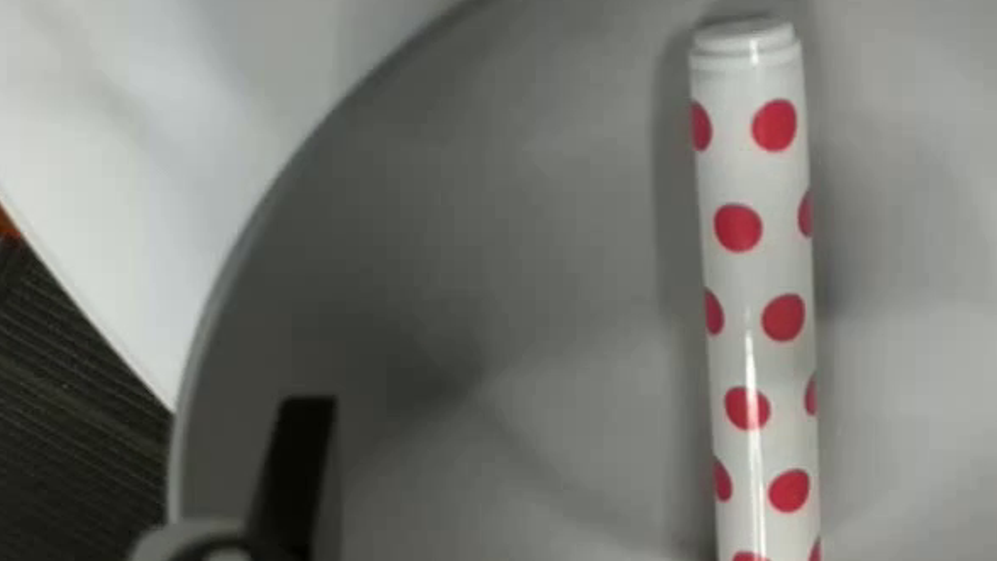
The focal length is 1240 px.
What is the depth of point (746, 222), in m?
0.20
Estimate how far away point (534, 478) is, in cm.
23.2
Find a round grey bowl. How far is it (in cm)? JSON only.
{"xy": [445, 282], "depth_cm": 21.0}
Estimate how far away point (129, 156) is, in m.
0.22
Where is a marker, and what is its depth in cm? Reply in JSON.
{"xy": [763, 366], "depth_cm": 21.0}
